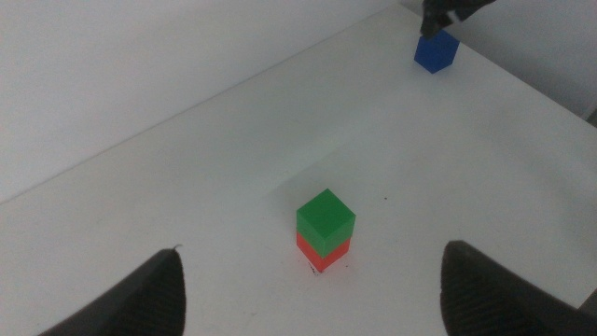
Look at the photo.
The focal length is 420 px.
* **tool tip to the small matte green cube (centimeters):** 36.8
